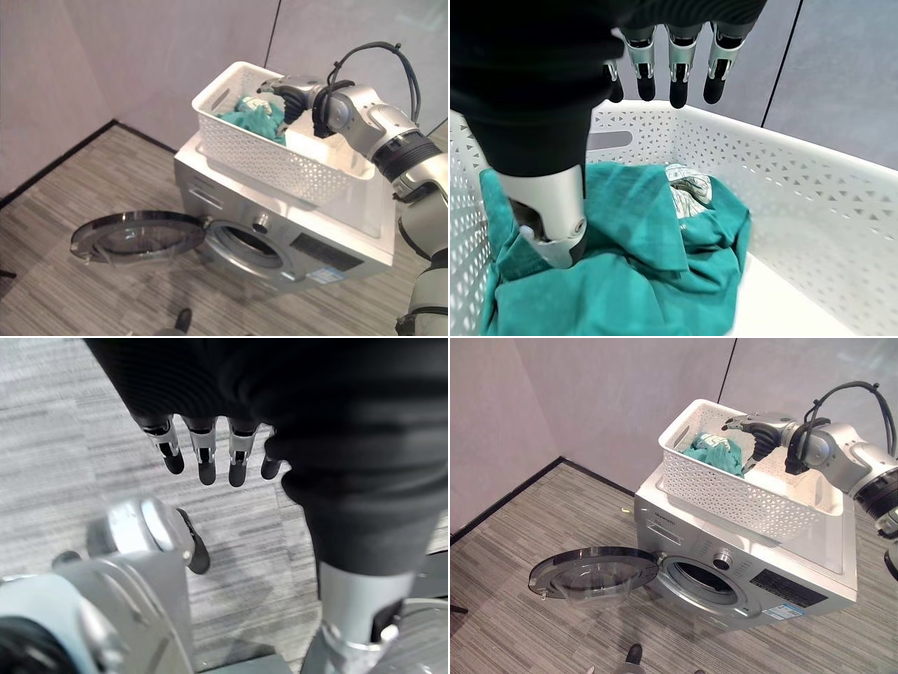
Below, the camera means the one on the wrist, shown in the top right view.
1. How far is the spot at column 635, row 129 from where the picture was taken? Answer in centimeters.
31.2 cm
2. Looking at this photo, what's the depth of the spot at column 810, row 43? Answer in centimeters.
40.6 cm
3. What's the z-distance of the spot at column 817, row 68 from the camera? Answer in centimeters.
40.9 cm
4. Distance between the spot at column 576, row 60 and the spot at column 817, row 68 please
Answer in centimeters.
47.9 cm
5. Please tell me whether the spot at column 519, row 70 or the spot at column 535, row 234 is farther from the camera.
the spot at column 535, row 234
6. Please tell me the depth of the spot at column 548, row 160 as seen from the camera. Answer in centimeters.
5.2 cm
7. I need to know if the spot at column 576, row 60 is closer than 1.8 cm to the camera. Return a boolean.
false
